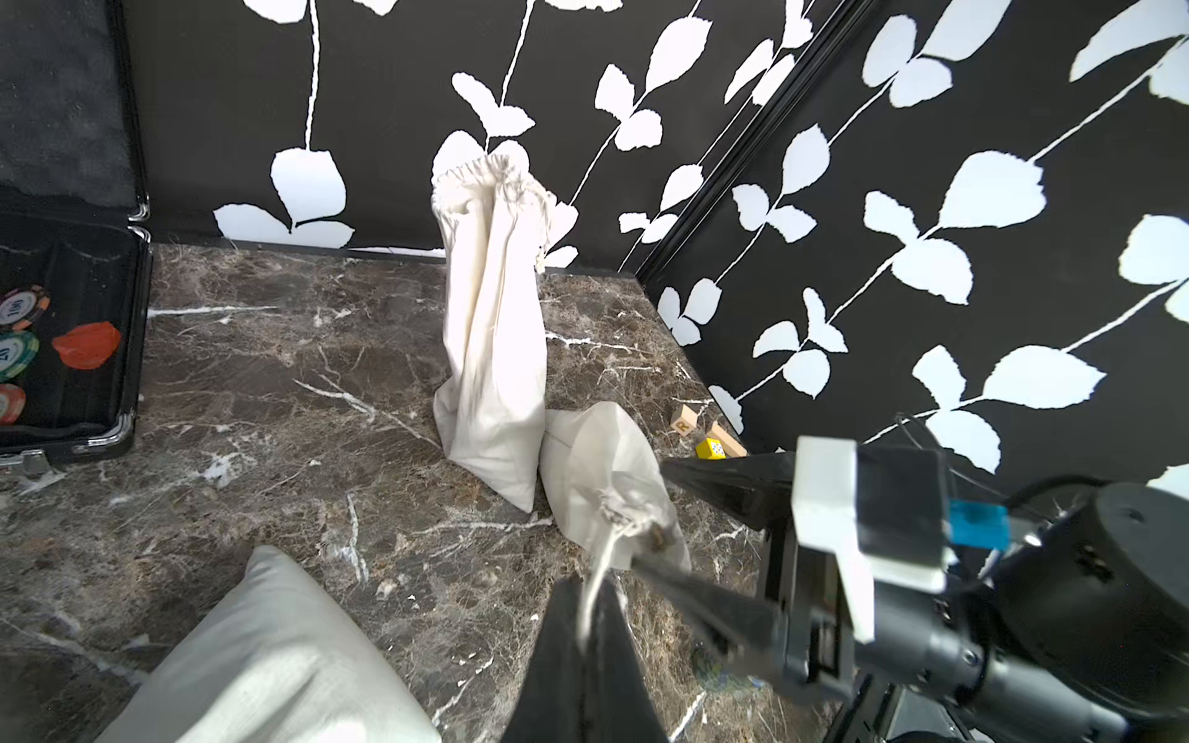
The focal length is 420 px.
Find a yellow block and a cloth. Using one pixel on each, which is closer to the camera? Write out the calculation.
Yellow block: pixel (708, 447), depth ≈ 65.7 cm
Cloth: pixel (493, 207), depth ≈ 31.4 cm
Compare the depths: 31.4 < 65.7
Answer: cloth
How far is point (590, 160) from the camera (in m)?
0.655
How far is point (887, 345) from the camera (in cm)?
66.0
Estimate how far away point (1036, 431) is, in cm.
54.8
